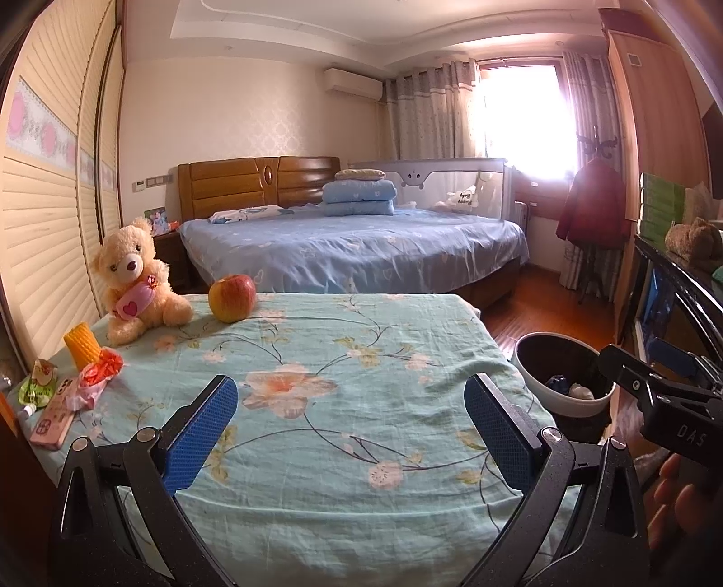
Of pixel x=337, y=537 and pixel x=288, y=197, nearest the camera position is pixel x=337, y=537.
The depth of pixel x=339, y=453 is 22.3 centimetres.
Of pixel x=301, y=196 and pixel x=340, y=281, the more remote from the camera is pixel x=301, y=196.
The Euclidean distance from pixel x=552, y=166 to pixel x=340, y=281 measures 252.2 centimetres.
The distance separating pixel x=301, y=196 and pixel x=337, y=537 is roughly 292.9 centimetres.
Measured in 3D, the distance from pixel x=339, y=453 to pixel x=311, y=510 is 6.4 centimetres.
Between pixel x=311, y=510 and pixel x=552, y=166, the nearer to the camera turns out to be pixel x=311, y=510.
